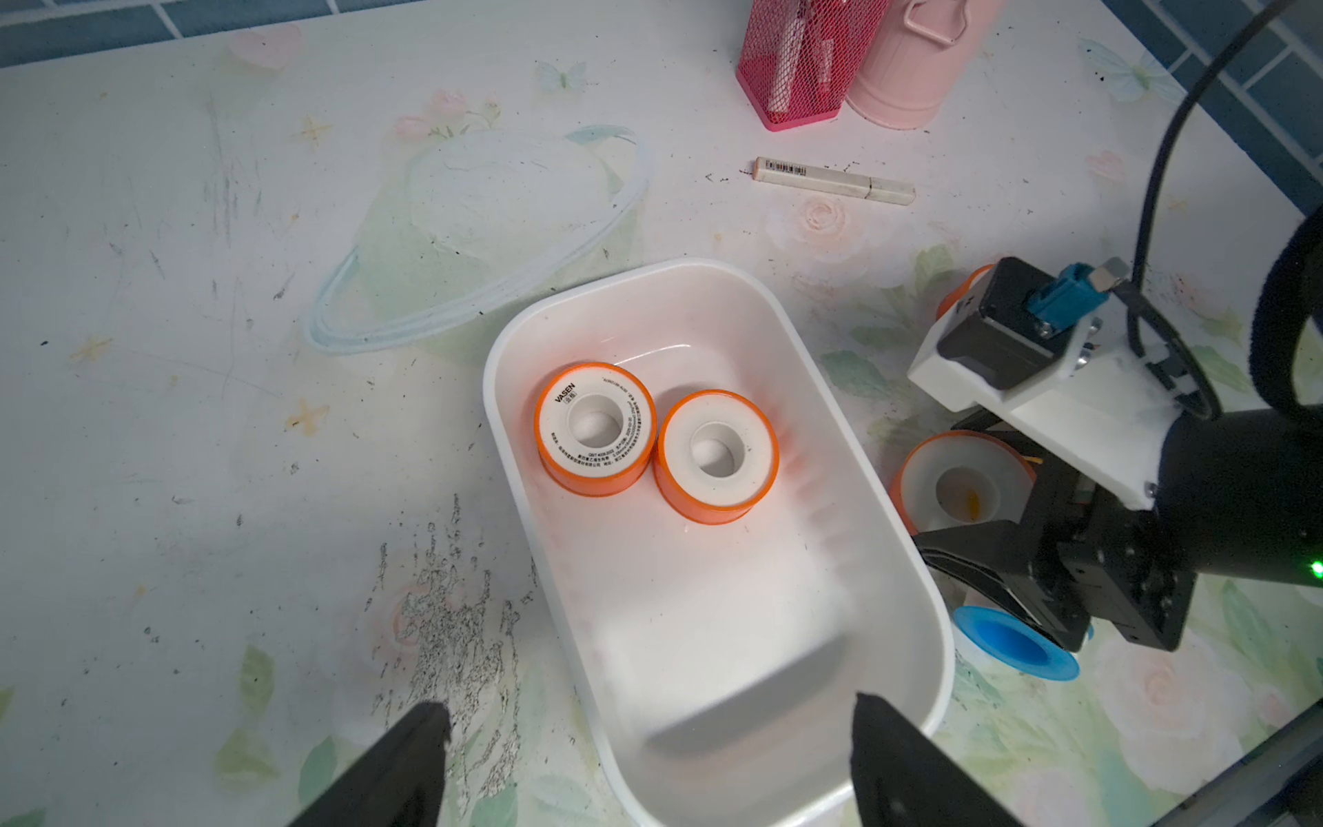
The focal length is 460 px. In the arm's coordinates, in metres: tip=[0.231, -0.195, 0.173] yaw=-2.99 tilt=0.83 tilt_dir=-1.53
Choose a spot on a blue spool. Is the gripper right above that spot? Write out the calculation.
Blue spool: pixel (1013, 649)
Spot straight below the gripper: (611, 653)
Gap right in the picture: about 0.217 m
Gap up in the picture: about 0.001 m
Picture right, in the arm's axes = (cos(yaw), sin(yaw)) = (cos(-2.99), sin(-2.99)) = (-0.989, -0.151)
Picture up, in the arm's axes = (-sin(yaw), cos(yaw)) = (0.151, -0.989)
Move = gap right * picture right + gap up * picture up = 0.217 * (-0.989, -0.151) + 0.001 * (0.151, -0.989) = (-0.214, -0.034) m
Target = tip + move = (0.231, -0.195) + (-0.214, -0.034) = (0.017, -0.229) m
Length of the move = sqrt((-0.214)^2 + (-0.034)^2) = 0.217 m
Lined up (within 0.02 m)? 0.217 >= 0.02, so no
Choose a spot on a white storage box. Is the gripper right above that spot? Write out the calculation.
White storage box: pixel (501, 429)
Spot straight below the gripper: (611, 653)
Gap right in the picture: about -0.057 m
Gap up in the picture: about 0.095 m
Picture right, in the arm's axes = (cos(yaw), sin(yaw)) = (cos(-2.99), sin(-2.99)) = (-0.989, -0.151)
Picture up, in the arm's axes = (-sin(yaw), cos(yaw)) = (0.151, -0.989)
Move = gap right * picture right + gap up * picture up = -0.057 * (-0.989, -0.151) + 0.095 * (0.151, -0.989) = (0.071, -0.085) m
Target = tip + move = (0.231, -0.195) + (0.071, -0.085) = (0.302, -0.280) m
Length of the move = sqrt(0.071^2 + (-0.085)^2) = 0.111 m
Lined up (within 0.02 m)? 0.111 >= 0.02, so no
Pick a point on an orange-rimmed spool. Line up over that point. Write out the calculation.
Orange-rimmed spool: pixel (960, 486)
Spot straight below the gripper: (611, 653)
Gap right in the picture: about 0.200 m
Gap up in the picture: about 0.085 m
Picture right, in the arm's axes = (cos(yaw), sin(yaw)) = (cos(-2.99), sin(-2.99)) = (-0.989, -0.151)
Picture up, in the arm's axes = (-sin(yaw), cos(yaw)) = (0.151, -0.989)
Move = gap right * picture right + gap up * picture up = 0.200 * (-0.989, -0.151) + 0.085 * (0.151, -0.989) = (-0.185, -0.114) m
Target = tip + move = (0.231, -0.195) + (-0.185, -0.114) = (0.046, -0.309) m
Length of the move = sqrt((-0.185)^2 + (-0.114)^2) = 0.217 m
Lined up already (within 0.02 m)? 0.217 >= 0.02, so no
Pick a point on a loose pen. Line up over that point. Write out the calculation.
Loose pen: pixel (834, 181)
Spot straight below the gripper: (611, 653)
Gap right in the picture: about 0.166 m
Gap up in the picture: about 0.320 m
Picture right, in the arm's axes = (cos(yaw), sin(yaw)) = (cos(-2.99), sin(-2.99)) = (-0.989, -0.151)
Picture up, in the arm's axes = (-sin(yaw), cos(yaw)) = (0.151, -0.989)
Move = gap right * picture right + gap up * picture up = 0.166 * (-0.989, -0.151) + 0.320 * (0.151, -0.989) = (-0.116, -0.342) m
Target = tip + move = (0.231, -0.195) + (-0.116, -0.342) = (0.115, -0.537) m
Length of the move = sqrt((-0.116)^2 + (-0.342)^2) = 0.361 m
Lined up already (within 0.02 m)? 0.361 >= 0.02, so no
